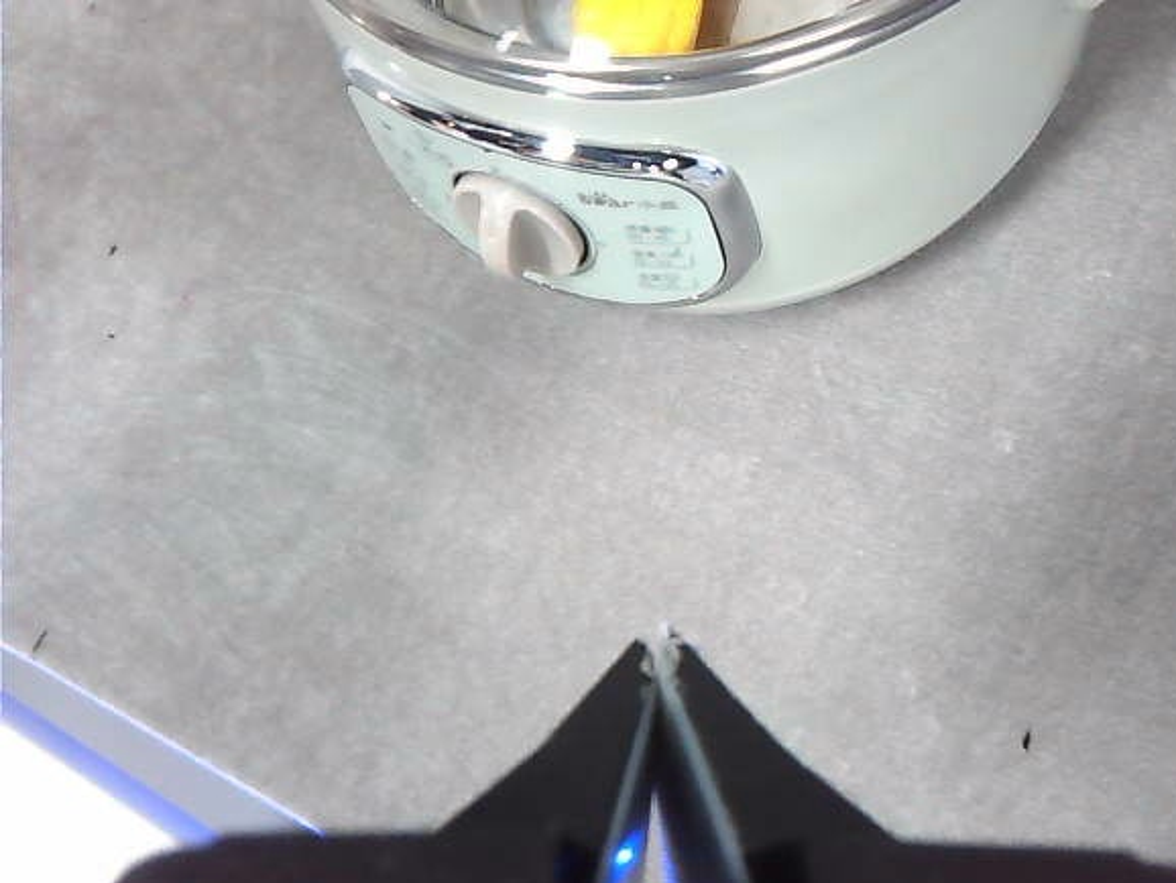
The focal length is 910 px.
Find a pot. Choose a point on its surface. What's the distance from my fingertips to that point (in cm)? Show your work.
Where the fingertips would meet: pixel (674, 705), depth ≈ 12.3 cm
Pot: pixel (896, 143), depth ≈ 23.7 cm
Forward = object depth − fingertip depth = 23.7 − 12.3 = 11.4 cm
Right of the fingertips ≈ 5.8 cm
Down from the fingertips ≈ -11.8 cm
Straight-line distance = √(forward² + right² + down²) = √(11.4² + 5.8² + (-11.8)²) = 17.4 cm
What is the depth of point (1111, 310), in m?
0.313
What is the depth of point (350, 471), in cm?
34.3
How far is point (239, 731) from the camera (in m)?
0.325
